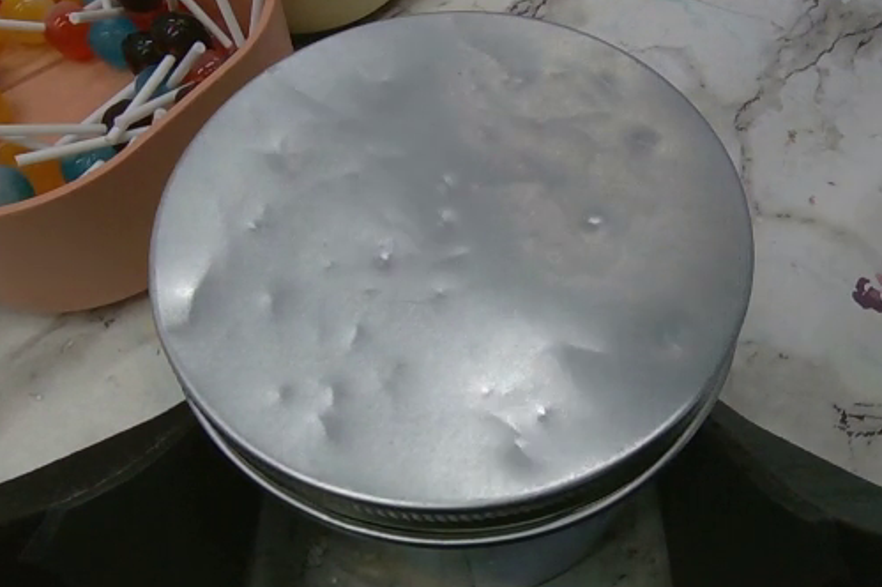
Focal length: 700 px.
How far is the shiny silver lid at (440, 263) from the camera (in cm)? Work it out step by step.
Physical size ≈ 7.8 cm
Edge pixels: (152, 263), (750, 263)
Size in the image = 750 - 152 = 598 px
Depth = focal length × physical size / size in the image = 700 × 7.8 / 598 = 9.1 cm
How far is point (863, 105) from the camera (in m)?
0.200
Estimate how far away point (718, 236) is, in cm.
9.2
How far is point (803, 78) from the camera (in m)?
0.206
